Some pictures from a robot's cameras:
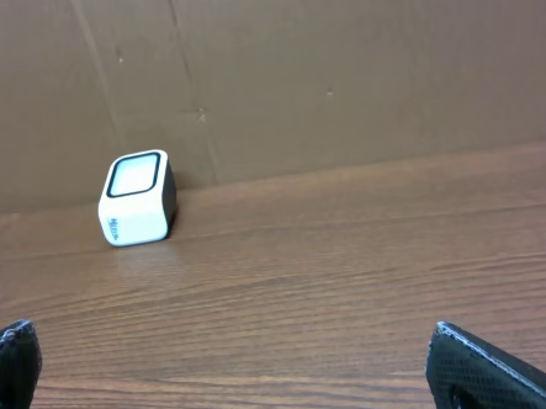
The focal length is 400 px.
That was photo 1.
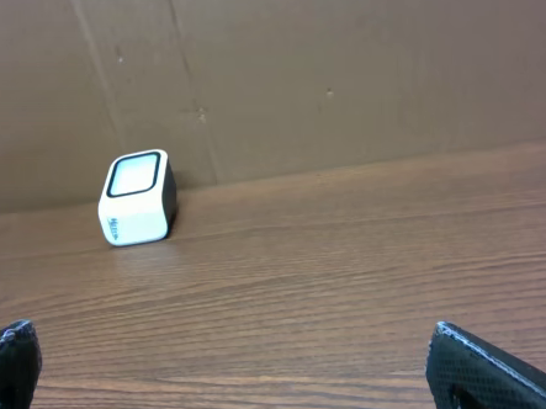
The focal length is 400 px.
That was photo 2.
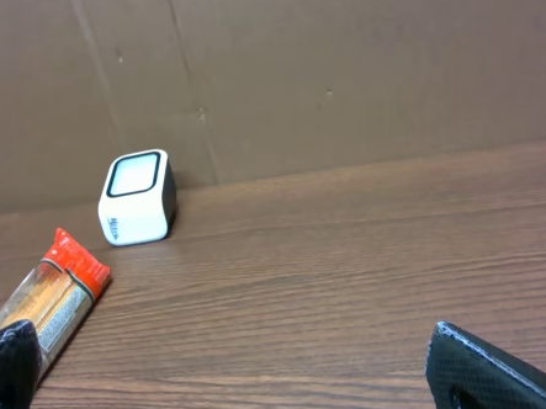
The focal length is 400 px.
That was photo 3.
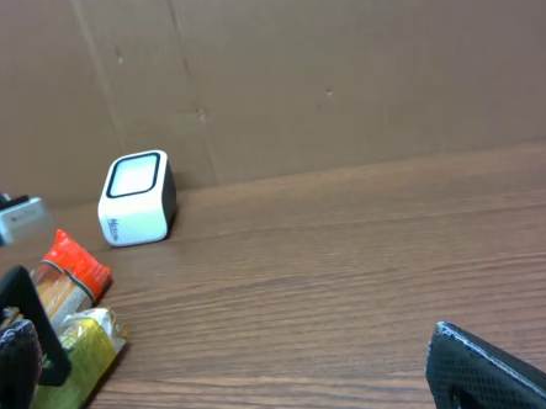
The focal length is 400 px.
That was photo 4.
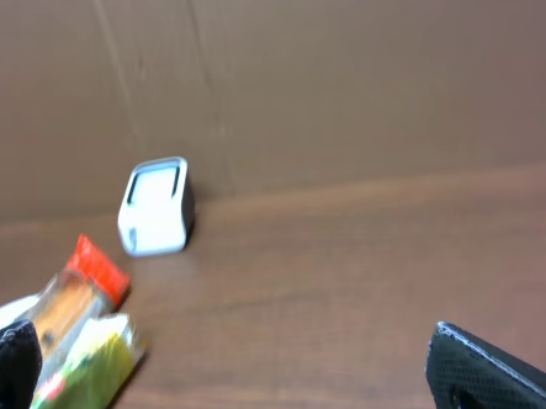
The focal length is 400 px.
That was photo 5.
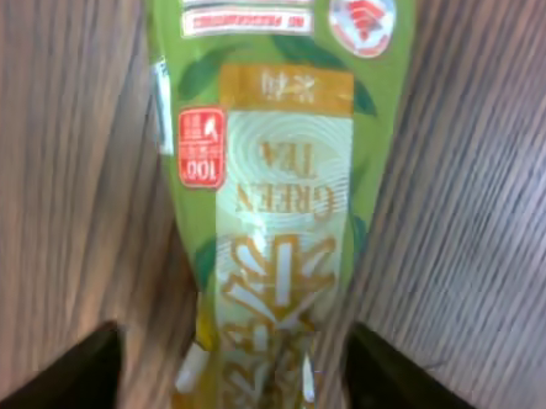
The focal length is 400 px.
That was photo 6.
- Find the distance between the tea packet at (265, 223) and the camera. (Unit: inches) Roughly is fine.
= 3
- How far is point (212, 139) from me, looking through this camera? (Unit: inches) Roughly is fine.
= 3
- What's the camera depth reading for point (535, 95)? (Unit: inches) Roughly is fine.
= 5
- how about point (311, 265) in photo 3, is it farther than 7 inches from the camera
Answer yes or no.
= Yes
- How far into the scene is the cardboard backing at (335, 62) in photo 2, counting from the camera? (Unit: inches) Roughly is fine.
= 22
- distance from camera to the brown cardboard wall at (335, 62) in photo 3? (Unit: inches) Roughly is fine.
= 22
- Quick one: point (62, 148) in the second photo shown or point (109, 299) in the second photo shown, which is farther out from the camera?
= point (62, 148) in the second photo shown
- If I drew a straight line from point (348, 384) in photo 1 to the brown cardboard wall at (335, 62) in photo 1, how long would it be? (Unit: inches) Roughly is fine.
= 17
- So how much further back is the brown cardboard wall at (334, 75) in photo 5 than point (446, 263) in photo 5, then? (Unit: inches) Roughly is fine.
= 6
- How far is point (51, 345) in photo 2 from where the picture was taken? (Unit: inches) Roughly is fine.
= 15
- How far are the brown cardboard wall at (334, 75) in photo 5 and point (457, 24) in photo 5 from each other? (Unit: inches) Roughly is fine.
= 6
